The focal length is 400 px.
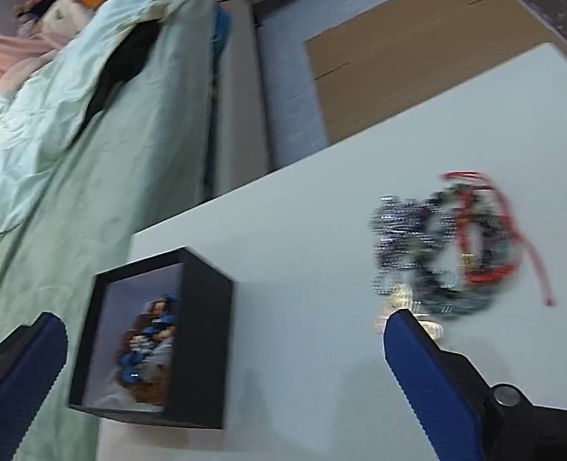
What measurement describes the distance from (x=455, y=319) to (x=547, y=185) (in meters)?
0.10

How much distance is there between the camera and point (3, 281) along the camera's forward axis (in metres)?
0.59

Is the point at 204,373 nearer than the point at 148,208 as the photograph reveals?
Yes

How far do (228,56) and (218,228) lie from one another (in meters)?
0.75

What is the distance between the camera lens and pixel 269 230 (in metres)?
0.32

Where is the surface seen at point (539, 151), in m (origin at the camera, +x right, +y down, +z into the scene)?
(0.170, -0.047, 0.216)

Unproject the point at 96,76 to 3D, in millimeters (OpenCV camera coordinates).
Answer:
(-371, -310, 689)

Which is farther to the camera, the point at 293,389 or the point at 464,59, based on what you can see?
the point at 464,59

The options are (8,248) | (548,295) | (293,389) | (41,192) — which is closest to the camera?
(548,295)

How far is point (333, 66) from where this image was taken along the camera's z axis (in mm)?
1135

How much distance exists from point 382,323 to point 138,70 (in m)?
0.72

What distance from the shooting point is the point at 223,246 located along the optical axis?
336mm

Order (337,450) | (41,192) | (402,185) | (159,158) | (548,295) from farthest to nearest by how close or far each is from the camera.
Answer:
(41,192) > (159,158) > (402,185) > (337,450) > (548,295)

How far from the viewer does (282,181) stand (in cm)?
33.6

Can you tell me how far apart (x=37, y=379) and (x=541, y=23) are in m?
1.15

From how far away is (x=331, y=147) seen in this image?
32.3cm

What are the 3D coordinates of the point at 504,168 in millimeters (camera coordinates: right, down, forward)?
(146, -37, 227)

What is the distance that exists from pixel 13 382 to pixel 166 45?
80.2 centimetres

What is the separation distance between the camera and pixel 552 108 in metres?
0.22

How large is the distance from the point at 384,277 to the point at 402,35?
103.4 cm

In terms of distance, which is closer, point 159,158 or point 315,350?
point 315,350

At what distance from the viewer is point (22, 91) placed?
3.542 ft

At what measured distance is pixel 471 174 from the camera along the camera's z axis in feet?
0.78
